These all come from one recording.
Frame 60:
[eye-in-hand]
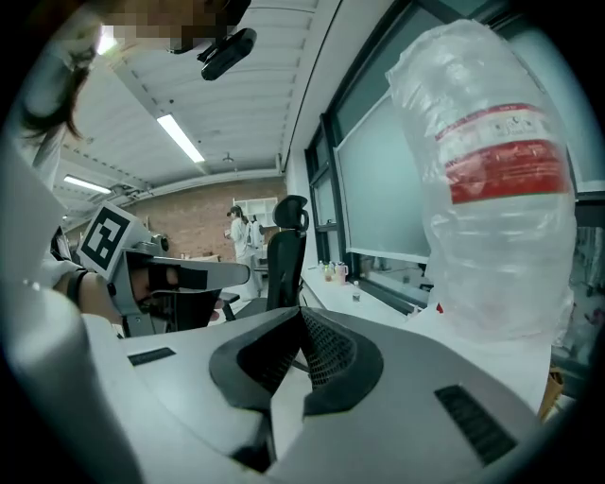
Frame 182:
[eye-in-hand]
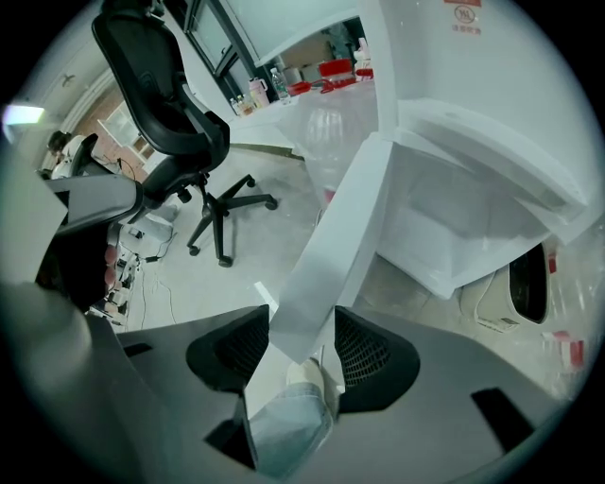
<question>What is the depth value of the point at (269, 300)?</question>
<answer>~51.9 cm</answer>
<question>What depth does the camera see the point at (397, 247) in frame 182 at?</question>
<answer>~40.3 cm</answer>
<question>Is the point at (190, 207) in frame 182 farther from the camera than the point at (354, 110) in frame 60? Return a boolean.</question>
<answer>true</answer>
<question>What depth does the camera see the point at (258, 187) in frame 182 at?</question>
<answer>~94.6 cm</answer>
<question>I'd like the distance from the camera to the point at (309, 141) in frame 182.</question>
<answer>~27.1 cm</answer>
